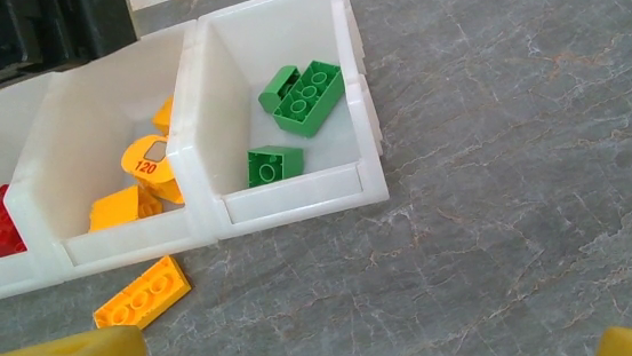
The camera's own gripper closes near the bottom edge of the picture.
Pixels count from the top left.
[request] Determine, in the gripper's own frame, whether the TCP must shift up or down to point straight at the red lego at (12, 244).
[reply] down
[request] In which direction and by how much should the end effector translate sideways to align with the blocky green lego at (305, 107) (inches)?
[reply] 2.0 in left
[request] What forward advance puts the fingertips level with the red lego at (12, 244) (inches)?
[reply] 9.2 in
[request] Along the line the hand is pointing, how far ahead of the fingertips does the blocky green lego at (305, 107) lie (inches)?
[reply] 10.9 in
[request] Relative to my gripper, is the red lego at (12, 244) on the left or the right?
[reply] left
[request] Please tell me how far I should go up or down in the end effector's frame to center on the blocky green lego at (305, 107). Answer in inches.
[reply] 1.2 in down
